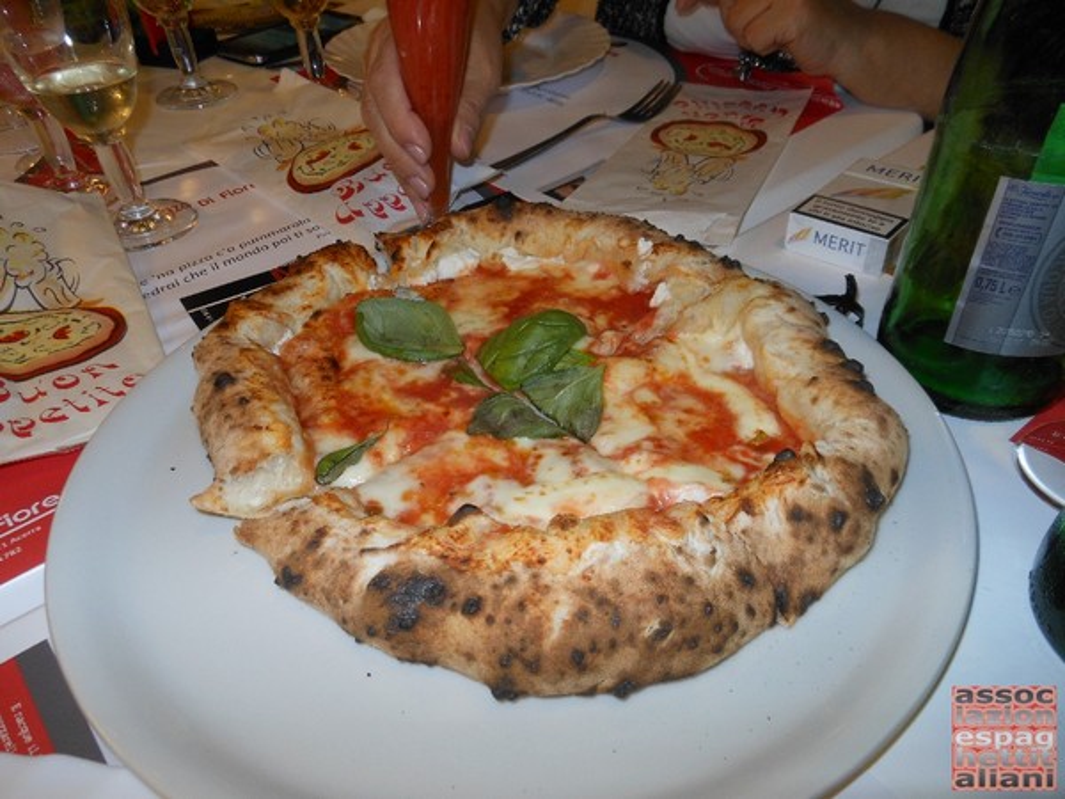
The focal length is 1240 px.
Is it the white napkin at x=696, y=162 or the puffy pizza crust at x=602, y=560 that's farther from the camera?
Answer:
the white napkin
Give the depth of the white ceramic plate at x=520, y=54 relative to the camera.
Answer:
around 88.9 cm
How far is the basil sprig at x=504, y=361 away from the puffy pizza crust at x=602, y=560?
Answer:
around 11.3 cm
